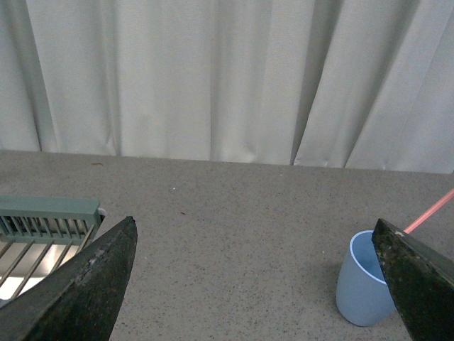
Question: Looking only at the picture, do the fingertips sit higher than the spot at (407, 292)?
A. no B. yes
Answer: B

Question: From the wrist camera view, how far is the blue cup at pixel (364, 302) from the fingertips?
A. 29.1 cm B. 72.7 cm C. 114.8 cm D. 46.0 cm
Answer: A

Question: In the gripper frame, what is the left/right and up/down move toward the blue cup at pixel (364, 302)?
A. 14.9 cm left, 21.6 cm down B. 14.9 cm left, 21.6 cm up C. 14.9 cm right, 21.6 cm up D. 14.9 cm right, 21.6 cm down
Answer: D

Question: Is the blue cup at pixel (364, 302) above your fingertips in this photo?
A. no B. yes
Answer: A

